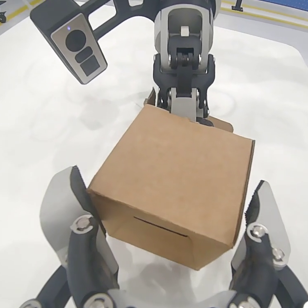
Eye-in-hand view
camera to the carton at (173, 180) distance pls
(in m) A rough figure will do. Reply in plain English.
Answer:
Close to 0.11 m.
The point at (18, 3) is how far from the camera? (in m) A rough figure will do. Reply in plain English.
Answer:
The camera is 2.34 m from the point at (18, 3).
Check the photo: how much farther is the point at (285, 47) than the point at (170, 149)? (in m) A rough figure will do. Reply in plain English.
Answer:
Around 0.32 m, I think.
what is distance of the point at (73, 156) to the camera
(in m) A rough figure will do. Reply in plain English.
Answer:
About 0.22 m.
